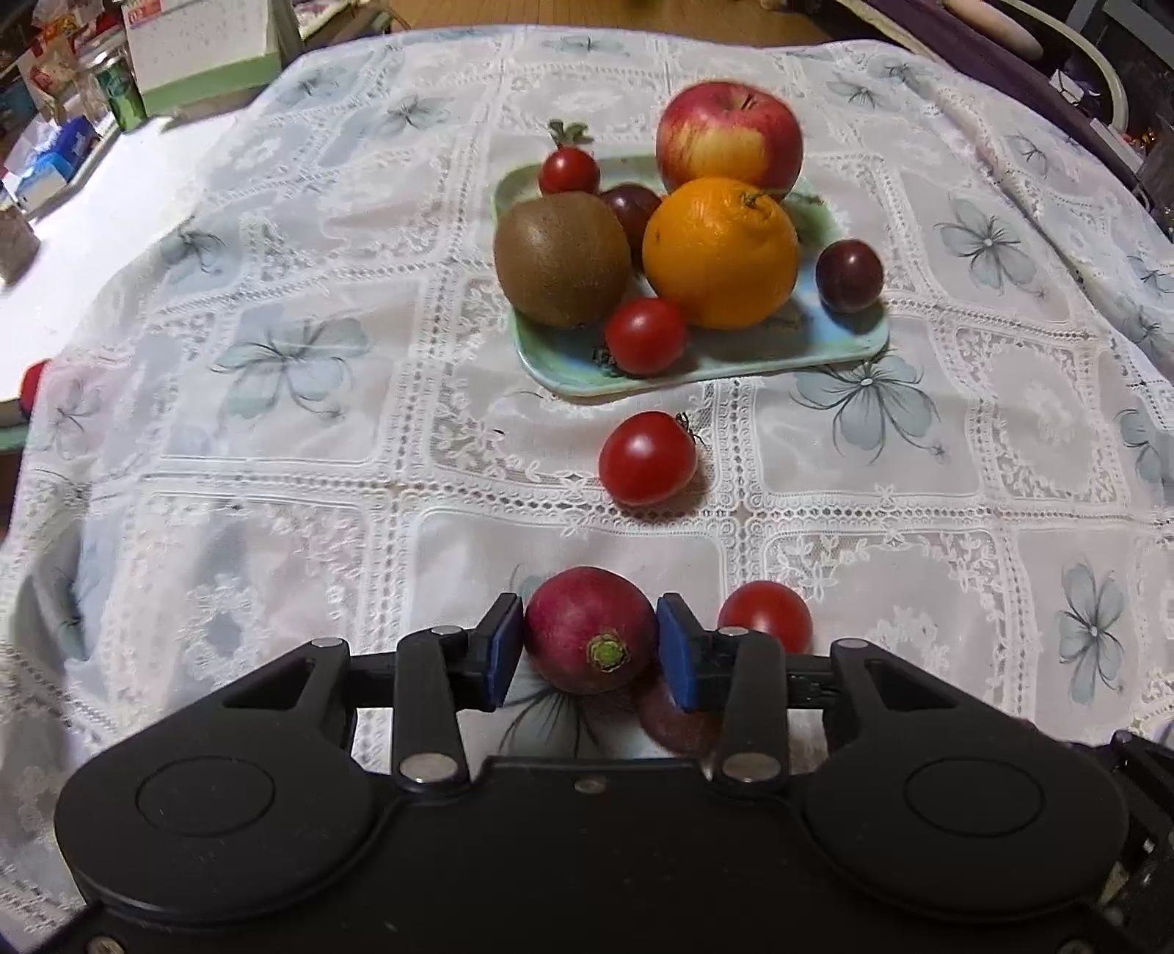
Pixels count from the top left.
A bar sliding in from the left side of the image would reach which one last, the kiwi or the dark round fruit at (850,273)?
The dark round fruit.
If the image were rotated 180 degrees in its own plane, which side of the dark round fruit at (850,273) would the kiwi be on, right or left?
Right.
